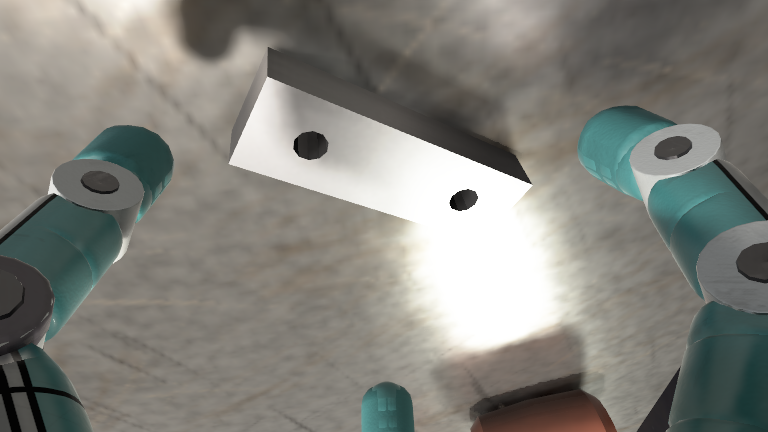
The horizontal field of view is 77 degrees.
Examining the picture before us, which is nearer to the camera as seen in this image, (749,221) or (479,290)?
(749,221)

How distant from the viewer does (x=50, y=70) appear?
138 millimetres

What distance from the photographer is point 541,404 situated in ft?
1.09

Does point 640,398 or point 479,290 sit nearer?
point 479,290

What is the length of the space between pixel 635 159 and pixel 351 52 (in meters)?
0.09

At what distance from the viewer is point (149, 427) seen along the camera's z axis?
0.963ft

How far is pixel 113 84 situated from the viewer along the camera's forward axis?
144 millimetres

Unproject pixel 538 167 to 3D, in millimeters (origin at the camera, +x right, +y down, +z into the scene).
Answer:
(62, -19, 195)

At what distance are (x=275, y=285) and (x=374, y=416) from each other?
0.10m

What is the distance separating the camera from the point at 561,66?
0.539ft

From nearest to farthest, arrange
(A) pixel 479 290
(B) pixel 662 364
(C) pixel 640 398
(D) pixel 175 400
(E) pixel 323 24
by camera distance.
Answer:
1. (E) pixel 323 24
2. (A) pixel 479 290
3. (D) pixel 175 400
4. (B) pixel 662 364
5. (C) pixel 640 398

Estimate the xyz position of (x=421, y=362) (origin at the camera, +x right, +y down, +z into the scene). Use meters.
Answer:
(0.023, 0.088, 0.292)

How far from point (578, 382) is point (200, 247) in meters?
0.29

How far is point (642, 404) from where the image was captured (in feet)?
1.33

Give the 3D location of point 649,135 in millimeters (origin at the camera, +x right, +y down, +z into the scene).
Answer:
(47, -14, 87)

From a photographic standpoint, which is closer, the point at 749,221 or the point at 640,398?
the point at 749,221

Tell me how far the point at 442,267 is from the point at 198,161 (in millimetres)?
119

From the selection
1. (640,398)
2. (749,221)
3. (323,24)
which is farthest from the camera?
(640,398)

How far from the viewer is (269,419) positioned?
312 millimetres

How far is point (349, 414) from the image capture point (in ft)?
1.07

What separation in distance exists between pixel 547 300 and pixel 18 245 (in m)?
0.25

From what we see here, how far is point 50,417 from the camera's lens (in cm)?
5.1

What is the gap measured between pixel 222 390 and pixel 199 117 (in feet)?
0.59
